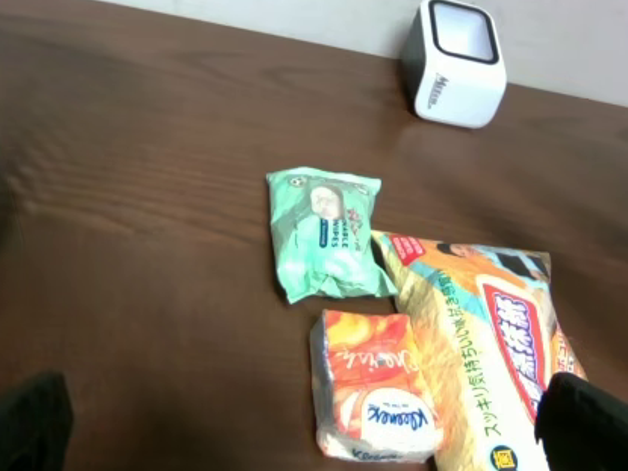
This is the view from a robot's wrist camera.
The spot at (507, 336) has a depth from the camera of 249 millimetres.
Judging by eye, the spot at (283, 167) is 388 millimetres from the camera.
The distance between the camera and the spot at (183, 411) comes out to 233 millimetres.
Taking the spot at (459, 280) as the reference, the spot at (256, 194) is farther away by 86 millimetres.
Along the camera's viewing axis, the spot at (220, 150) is 383 millimetres out.
